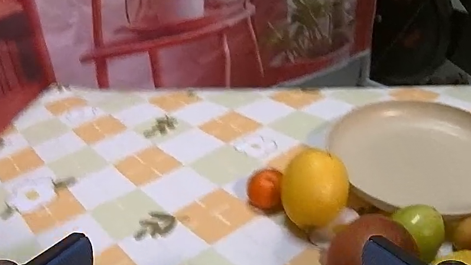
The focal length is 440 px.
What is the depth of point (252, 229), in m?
0.360
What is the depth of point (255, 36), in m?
1.122
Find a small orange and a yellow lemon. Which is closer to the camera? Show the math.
Small orange: pixel (264, 184), depth ≈ 37.1 cm
Yellow lemon: pixel (314, 190), depth ≈ 33.3 cm
Depths: 33.3 < 37.1
Closer to the camera: yellow lemon
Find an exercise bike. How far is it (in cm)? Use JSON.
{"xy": [418, 27], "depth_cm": 133.7}
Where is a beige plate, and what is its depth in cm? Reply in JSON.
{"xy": [405, 152], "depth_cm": 42.0}
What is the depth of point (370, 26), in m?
1.386
